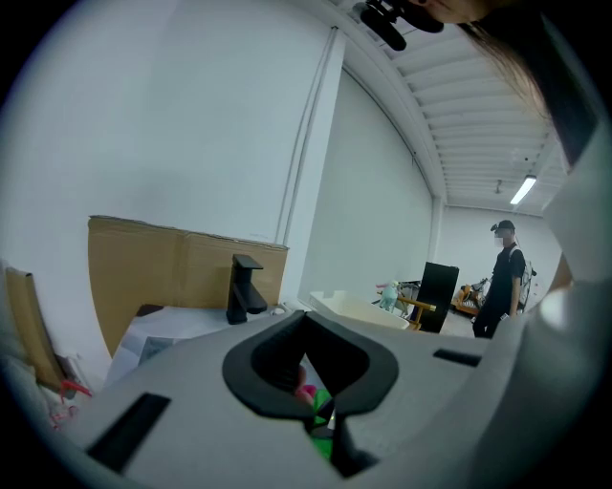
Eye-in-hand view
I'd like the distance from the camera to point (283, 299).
About 20.3in

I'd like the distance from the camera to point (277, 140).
About 17.8in

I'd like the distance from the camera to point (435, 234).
About 112.1in

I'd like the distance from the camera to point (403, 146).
About 60.2in

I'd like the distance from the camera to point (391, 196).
About 54.1in

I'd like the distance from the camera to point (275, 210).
About 19.1in

